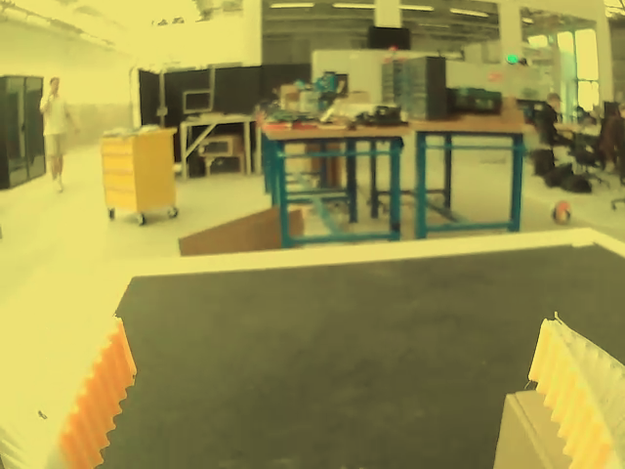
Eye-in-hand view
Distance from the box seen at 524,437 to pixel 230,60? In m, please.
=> About 8.5 m.
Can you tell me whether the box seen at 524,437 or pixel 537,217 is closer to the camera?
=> The box seen at 524,437.
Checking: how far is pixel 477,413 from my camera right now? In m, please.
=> About 0.5 m.
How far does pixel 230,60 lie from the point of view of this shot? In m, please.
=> About 8.1 m.
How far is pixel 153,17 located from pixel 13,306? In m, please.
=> About 8.6 m.
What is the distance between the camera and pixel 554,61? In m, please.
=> About 7.4 m.
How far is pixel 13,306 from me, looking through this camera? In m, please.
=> About 0.8 m.
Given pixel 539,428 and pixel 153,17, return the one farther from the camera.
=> Pixel 153,17.
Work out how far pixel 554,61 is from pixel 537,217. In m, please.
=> About 4.5 m.
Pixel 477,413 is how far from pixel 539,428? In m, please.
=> About 0.2 m.
